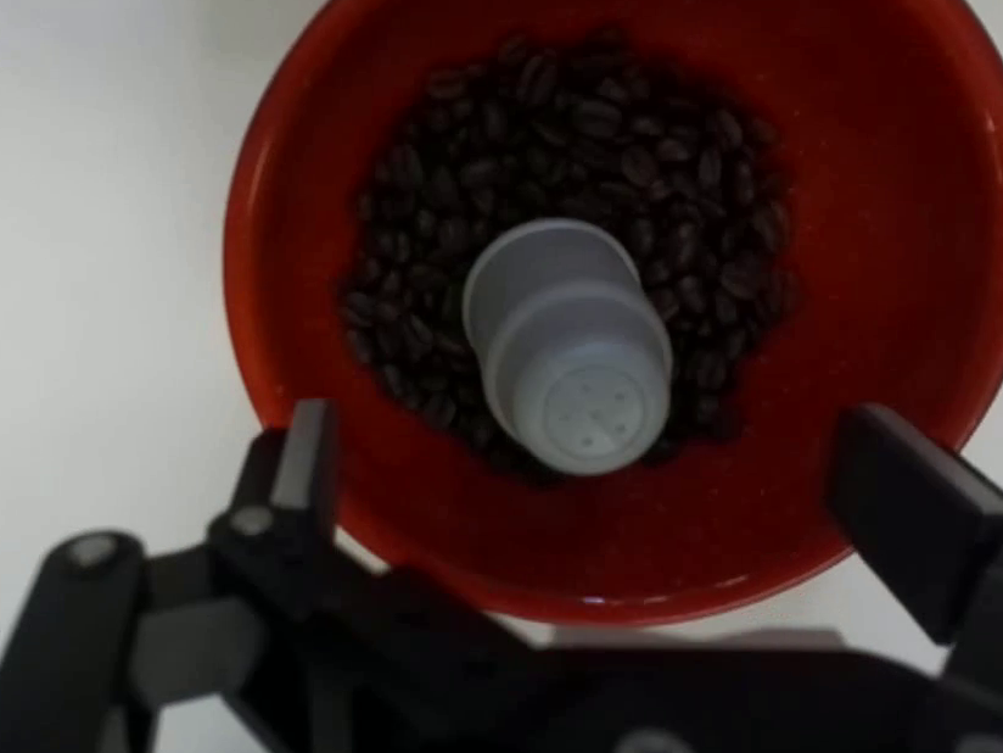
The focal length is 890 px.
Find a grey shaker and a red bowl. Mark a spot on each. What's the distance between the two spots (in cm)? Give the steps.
Grey shaker: pixel (562, 317), depth ≈ 17.9 cm
Red bowl: pixel (922, 159), depth ≈ 18.5 cm
Gap in the image plane ≈ 8.2 cm
Depth gap = 18.5 − 17.9 = 0.6 cm
Total distance = √(gap in the image plane² + depth gap²) = √(8.2² + 0.6²) = 8.2 cm
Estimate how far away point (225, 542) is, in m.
0.11
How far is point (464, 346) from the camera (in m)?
0.23
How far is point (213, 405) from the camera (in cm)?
26.7
